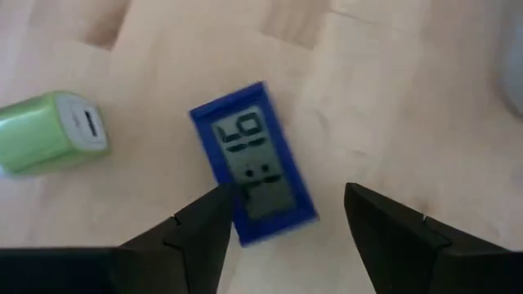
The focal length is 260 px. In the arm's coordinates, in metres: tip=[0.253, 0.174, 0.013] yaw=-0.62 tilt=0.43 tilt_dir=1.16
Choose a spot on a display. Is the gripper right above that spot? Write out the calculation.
Display: at (254, 163)
Going straight down, the gripper lands at: (288, 193)
Error right in the picture ≈ -0.014 m
Error up in the picture ≈ 0.012 m
Picture right, in the arm's axes = (cos(yaw), sin(yaw)) = (cos(-0.62), sin(-0.62)) = (0.814, -0.581)
Picture up, in the arm's axes = (-sin(yaw), cos(yaw)) = (0.581, 0.814)
Move = error right · picture right + error up · picture up = -0.014 · (0.814, -0.581) + 0.012 · (0.581, 0.814) = (-0.004, 0.018) m
New position = tip + move = (0.253, 0.174) + (-0.004, 0.018) = (0.249, 0.192) m
Distance to move = √((-0.004)² + 0.018²) = 0.018 m
Lined up (within 0.02 m)? 0.018 < 0.02, so yes
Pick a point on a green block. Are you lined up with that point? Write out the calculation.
Green block: at (53, 130)
Going straight down, the gripper lands at: (288, 193)
Error right in the picture ≈ -0.093 m
Error up in the picture ≈ 0.026 m
Picture right, in the arm's axes = (cos(yaw), sin(yaw)) = (cos(-0.62), sin(-0.62)) = (0.814, -0.581)
Picture up, in the arm's axes = (-sin(yaw), cos(yaw)) = (0.581, 0.814)
Move = error right · picture right + error up · picture up = -0.093 · (0.814, -0.581) + 0.026 · (0.581, 0.814) = (-0.061, 0.075) m
New position = tip + move = (0.253, 0.174) + (-0.061, 0.075) = (0.192, 0.249) m
Distance to move = √((-0.061)² + 0.075²) = 0.097 m
Lined up (within 0.02 m)? 0.097 ≥ 0.02, so no
